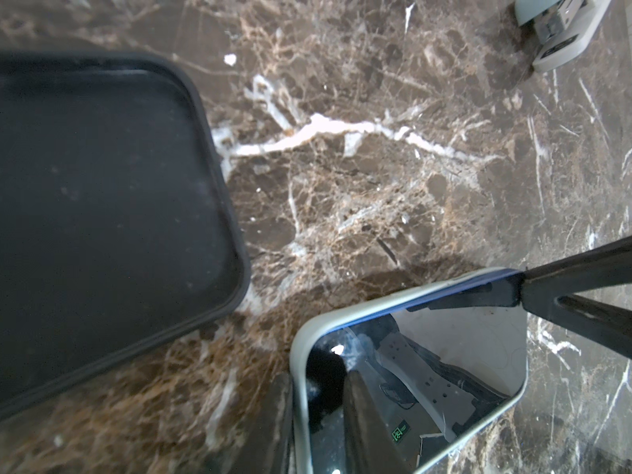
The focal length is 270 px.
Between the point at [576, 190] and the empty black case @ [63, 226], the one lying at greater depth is the point at [576, 190].
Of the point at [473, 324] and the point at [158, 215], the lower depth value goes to the point at [158, 215].
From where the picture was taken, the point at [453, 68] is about 15.3 centimeters away.
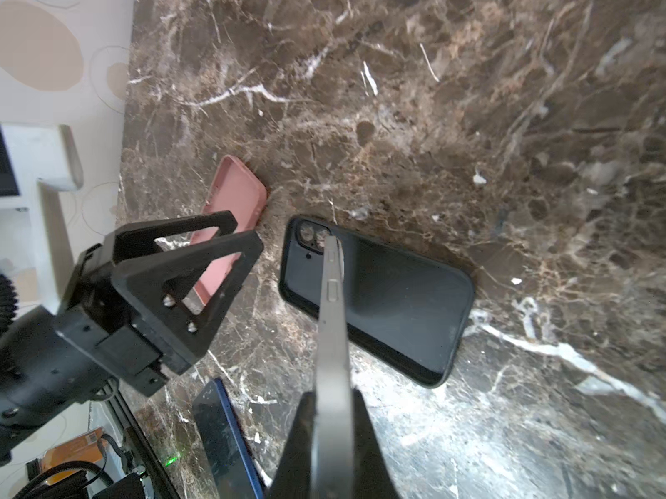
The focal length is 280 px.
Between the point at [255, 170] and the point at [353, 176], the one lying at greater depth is the point at [255, 170].
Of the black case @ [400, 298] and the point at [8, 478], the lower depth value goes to the black case @ [400, 298].
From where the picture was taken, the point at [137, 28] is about 43.0 centimeters away.
